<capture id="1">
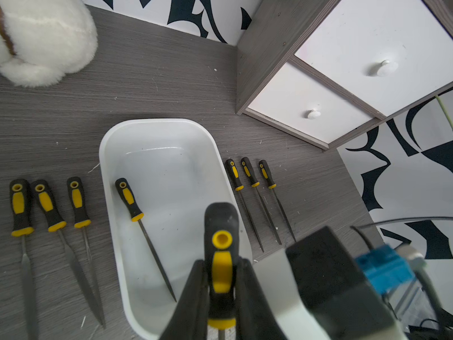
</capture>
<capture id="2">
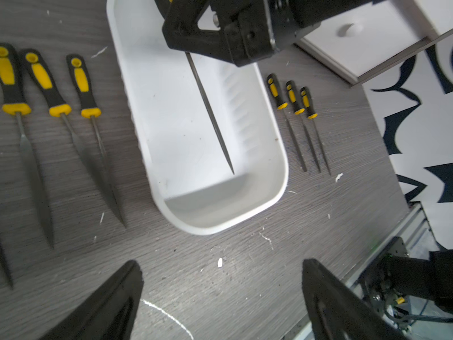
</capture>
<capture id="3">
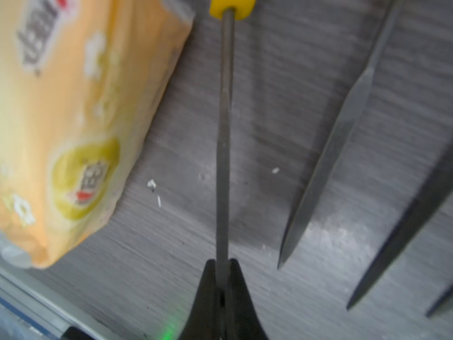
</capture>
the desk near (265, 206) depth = 9.1 cm
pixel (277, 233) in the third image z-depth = 9.5 cm
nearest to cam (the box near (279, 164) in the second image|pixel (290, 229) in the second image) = The box near (279, 164) in the second image
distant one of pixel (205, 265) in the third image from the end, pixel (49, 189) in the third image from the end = Pixel (49, 189) in the third image from the end
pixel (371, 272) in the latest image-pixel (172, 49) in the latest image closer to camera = Pixel (172, 49) in the latest image
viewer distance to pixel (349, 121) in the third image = 7.1 cm
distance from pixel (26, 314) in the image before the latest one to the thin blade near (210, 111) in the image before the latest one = 25.7 cm
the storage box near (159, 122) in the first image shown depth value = 27.7 cm
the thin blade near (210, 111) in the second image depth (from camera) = 26.7 cm
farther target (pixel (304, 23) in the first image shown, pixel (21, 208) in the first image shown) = Pixel (304, 23) in the first image shown
